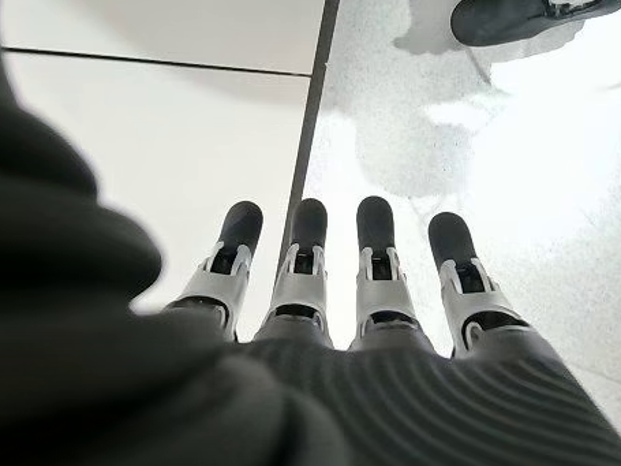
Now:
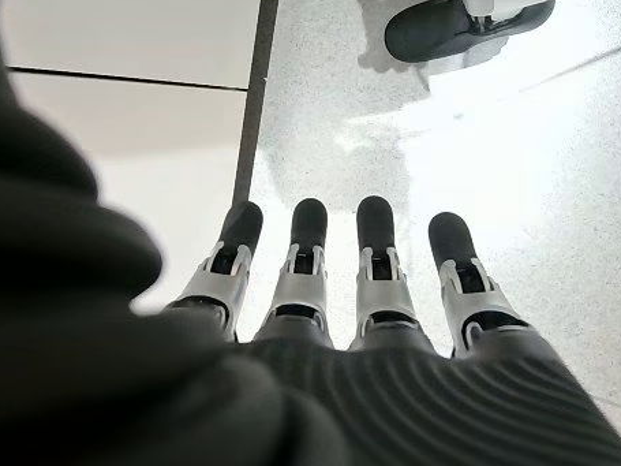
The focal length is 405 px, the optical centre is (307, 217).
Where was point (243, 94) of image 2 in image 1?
[307, 80]
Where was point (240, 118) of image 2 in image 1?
[303, 103]
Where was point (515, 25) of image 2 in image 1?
[593, 9]
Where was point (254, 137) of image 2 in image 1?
[313, 122]
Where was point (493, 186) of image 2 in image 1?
[559, 176]
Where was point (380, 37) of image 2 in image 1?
[445, 21]
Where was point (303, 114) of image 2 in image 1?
[363, 99]
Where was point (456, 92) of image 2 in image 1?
[524, 77]
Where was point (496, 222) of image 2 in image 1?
[560, 212]
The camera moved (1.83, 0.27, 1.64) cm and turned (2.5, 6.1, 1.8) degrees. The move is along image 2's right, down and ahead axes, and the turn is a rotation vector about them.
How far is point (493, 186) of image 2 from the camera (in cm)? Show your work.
Same point in image 1: (559, 176)
Lens distortion: small
Without the rotation = (559, 176) rotated by (-2.5, -6.1, -1.8) degrees = (501, 189)
Shift in x = 501 - 493 = 8 px, too small to triangulate
Estimated depth ≈ 52.2 cm
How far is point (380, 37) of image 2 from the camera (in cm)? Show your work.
Same point in image 1: (445, 21)
Lens distortion: small
Without the rotation = (445, 21) rotated by (-2.5, -6.1, -1.8) degrees = (391, 44)
Shift in x = 391 - 380 = 11 px
Pixels from centre = 391 - 307 = 84 px
Depth = (focal length × move right - pixels from centre × move ahead) / shift = (405 × 1.83 - 84 × 1.64) / 11 = (741.15 - 137.76) / 11 = 603.39 / 11 = 54.9 cm
